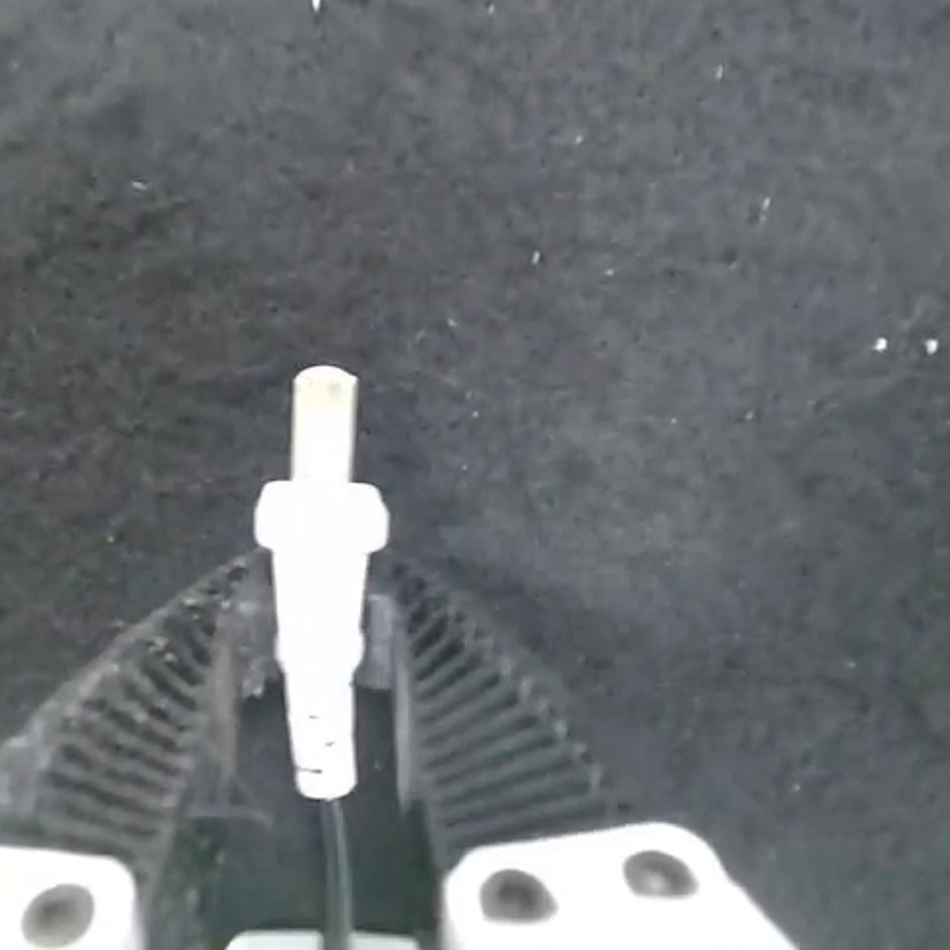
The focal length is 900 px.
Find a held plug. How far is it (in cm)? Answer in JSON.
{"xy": [317, 574], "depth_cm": 10.4}
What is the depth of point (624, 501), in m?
0.12
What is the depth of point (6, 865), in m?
0.07
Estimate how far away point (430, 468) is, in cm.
12.0
